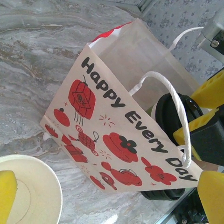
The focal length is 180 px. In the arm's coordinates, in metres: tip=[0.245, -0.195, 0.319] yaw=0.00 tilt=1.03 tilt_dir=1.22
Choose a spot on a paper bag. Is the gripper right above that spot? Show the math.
Paper bag: at (116, 140)
Where the gripper would land: (43, 195)
Offset right in the picture ≈ 0.080 m
Offset up in the picture ≈ 0.070 m
Picture right, in the arm's axes = (cos(yaw), sin(yaw)) = (cos(0.00), sin(0.00)) = (1.000, 0.000)
Picture up, in the arm's axes = (-sin(yaw), cos(yaw)) = (0.000, 1.000)
Move = offset right · picture right + offset up · picture up = 0.080 · (1.000, 0.000) + 0.070 · (0.000, 1.000) = (0.080, 0.070) m
Goal = tip + move = (0.245, -0.195) + (0.080, 0.070) = (0.325, -0.125) m
Distance to move = √(0.080² + 0.070²) = 0.106 m
Lined up (within 0.02 m)? 0.106 ≥ 0.02, so no
